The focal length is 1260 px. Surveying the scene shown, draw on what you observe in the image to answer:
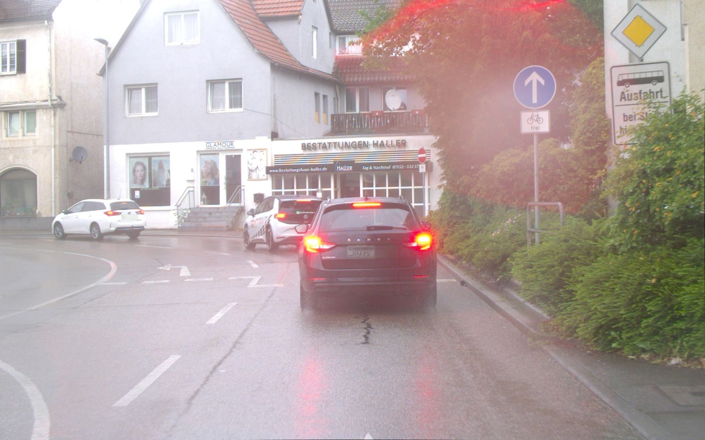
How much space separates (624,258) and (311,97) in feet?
140

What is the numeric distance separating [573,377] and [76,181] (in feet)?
154

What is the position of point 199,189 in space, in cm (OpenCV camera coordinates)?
(-626, -110, 5240)

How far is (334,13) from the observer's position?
59.2m

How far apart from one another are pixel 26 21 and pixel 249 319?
42.8m

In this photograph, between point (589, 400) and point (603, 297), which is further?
point (603, 297)

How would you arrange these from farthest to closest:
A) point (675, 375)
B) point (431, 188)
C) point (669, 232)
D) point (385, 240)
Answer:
point (431, 188) > point (385, 240) > point (669, 232) > point (675, 375)

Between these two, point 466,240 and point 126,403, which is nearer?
point 126,403

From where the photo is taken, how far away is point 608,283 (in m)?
11.8

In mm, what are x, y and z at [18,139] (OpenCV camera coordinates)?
(-14773, -3377, 56023)

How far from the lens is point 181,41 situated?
53.1 meters

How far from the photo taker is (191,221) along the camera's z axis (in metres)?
51.0

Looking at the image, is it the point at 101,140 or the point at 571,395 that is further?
the point at 101,140

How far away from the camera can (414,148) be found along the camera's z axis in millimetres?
49239

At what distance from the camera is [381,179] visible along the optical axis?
54630 millimetres

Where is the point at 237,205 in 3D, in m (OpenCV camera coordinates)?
(-4.67, -0.39, 51.97)

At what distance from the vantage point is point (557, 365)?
11247 mm

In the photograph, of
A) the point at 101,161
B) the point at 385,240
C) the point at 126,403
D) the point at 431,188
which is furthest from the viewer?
the point at 101,161

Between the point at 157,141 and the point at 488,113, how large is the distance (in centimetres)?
3014

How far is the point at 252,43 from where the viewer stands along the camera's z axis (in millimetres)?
51600

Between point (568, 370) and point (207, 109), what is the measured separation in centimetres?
4258

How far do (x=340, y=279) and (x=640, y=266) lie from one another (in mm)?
4443

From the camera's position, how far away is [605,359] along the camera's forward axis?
12452 mm
